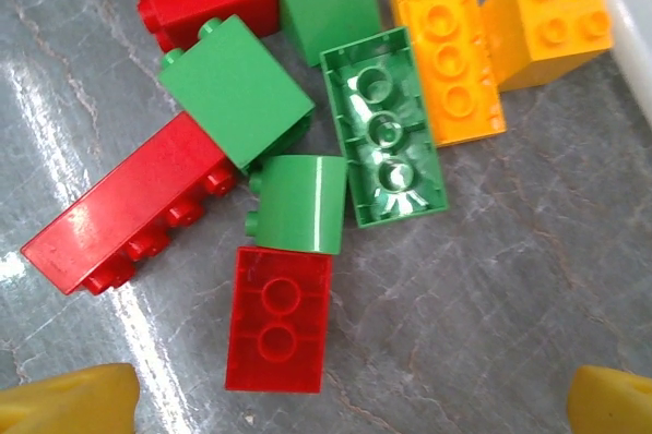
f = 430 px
With x growing to the right, is centre_x minus the orange-yellow brick seen at <544, 16>'s x less than zero?

yes

After mirroring the image horizontally, which of the two has the larger x coordinate, the red rectangular plastic brick seen at <117, 224> or the orange-yellow brick seen at <544, 16>?

the red rectangular plastic brick

If the picture loses rows of pixels from its top, does the green brick seen at <372, 82> outlast the orange-yellow brick seen at <544, 16>?

yes

From the camera's view, is the claim 'the red rectangular plastic brick seen at <117, 224> is not right of the green brick seen at <372, 82>' mistaken?

no

With y measured upward from the image's bottom edge, is the y of the orange-yellow brick seen at <544, 16> greater than the y of the red rectangular plastic brick seen at <117, 224>?

yes

